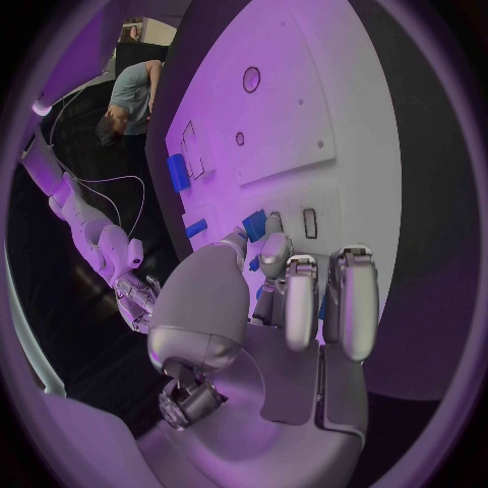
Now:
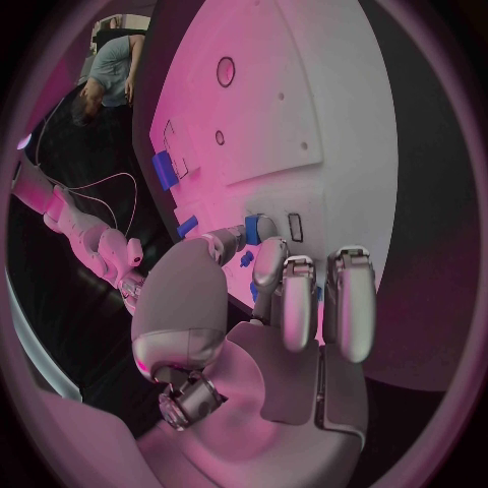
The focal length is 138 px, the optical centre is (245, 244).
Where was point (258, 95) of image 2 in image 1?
[280, 100]
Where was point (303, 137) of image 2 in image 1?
[319, 137]
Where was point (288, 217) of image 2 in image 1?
[303, 213]
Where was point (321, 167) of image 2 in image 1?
[335, 164]
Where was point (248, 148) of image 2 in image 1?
[268, 148]
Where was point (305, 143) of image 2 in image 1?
[321, 142]
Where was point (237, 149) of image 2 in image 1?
[256, 149]
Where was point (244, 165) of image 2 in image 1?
[262, 164]
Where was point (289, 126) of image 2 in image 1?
[307, 127]
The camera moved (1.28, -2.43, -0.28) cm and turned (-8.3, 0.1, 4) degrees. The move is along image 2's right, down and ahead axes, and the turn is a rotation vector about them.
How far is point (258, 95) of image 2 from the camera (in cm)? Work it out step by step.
Match in image 1: (280, 100)
Lens distortion: too large to triangulate
Depth by eye ≈ 7.9 cm
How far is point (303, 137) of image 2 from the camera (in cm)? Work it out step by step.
Match in image 1: (319, 137)
Lens distortion: too large to triangulate
Depth by eye ≈ 7.8 cm
